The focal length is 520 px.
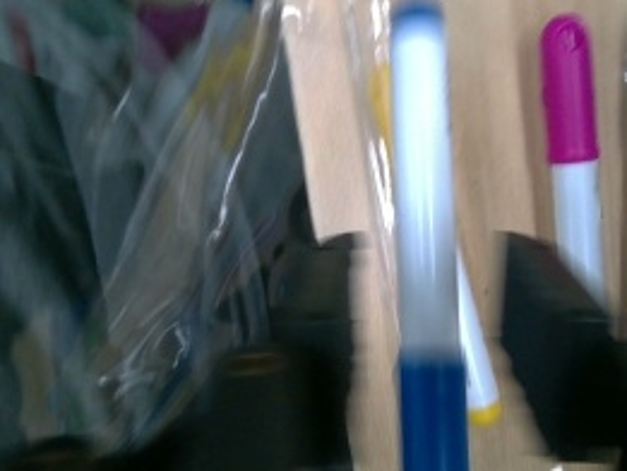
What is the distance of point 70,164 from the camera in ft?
0.79

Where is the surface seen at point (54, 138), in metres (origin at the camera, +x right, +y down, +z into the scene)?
(-0.110, -0.042, 0.239)

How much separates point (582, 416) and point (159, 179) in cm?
20.6

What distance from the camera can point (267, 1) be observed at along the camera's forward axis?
7.66 inches

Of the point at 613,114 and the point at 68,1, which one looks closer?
the point at 613,114

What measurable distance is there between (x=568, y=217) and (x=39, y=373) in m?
0.22

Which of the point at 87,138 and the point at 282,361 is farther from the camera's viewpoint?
the point at 87,138

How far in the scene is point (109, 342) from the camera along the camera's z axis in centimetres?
24.3

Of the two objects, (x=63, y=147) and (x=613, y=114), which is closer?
(x=613, y=114)

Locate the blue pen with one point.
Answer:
(421, 251)

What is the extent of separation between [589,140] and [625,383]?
119 millimetres

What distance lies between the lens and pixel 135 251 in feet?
0.79

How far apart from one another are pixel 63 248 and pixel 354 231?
0.12m

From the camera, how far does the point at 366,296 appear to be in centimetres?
20.5

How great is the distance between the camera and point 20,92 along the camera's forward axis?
0.781 ft

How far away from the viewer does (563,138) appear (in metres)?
0.16

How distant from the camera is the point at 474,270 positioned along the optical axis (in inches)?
7.51

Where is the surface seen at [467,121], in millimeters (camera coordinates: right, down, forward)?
(55, -41, 182)
